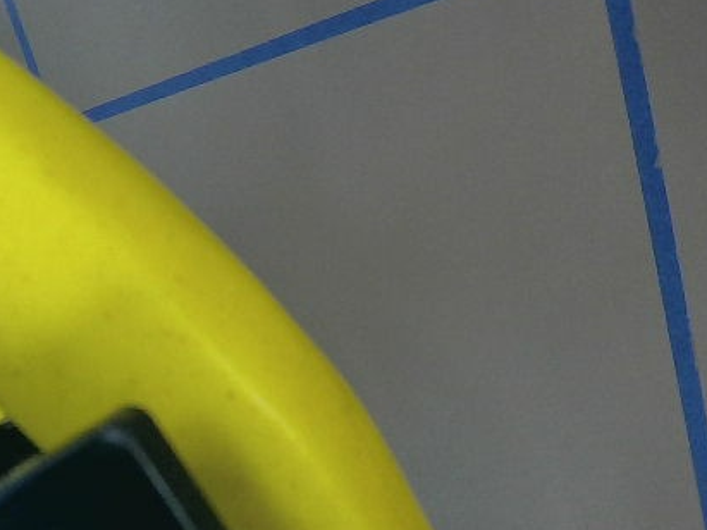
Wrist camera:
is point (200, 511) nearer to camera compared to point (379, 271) yes
